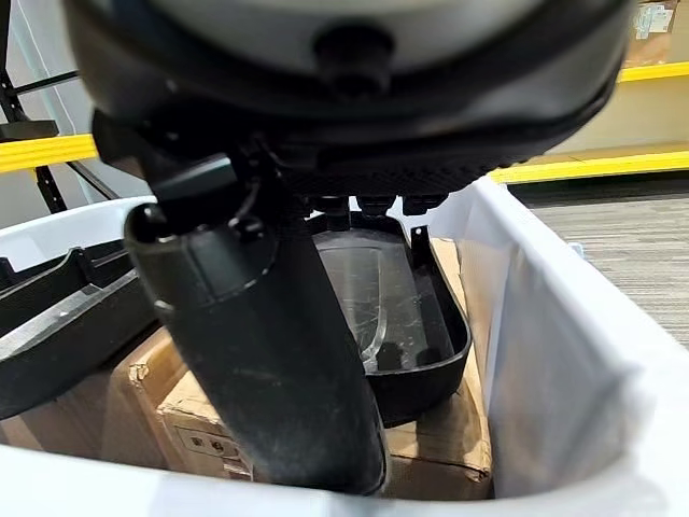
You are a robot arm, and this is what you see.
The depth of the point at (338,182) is 7.3 cm.
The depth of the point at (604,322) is 9.1 cm.
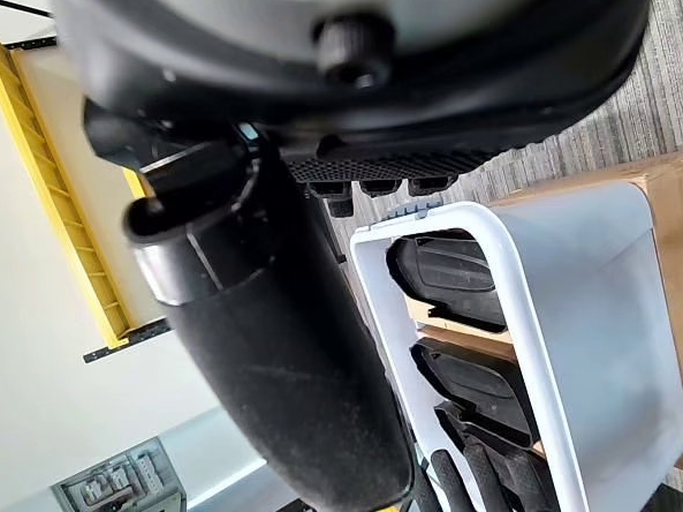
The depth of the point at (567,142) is 70.4 cm.
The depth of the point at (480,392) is 52.9 cm.
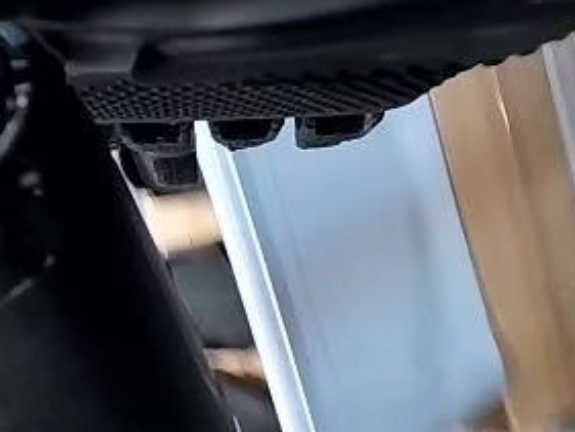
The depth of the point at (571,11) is 6.3 cm.
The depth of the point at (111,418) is 5.9 cm.
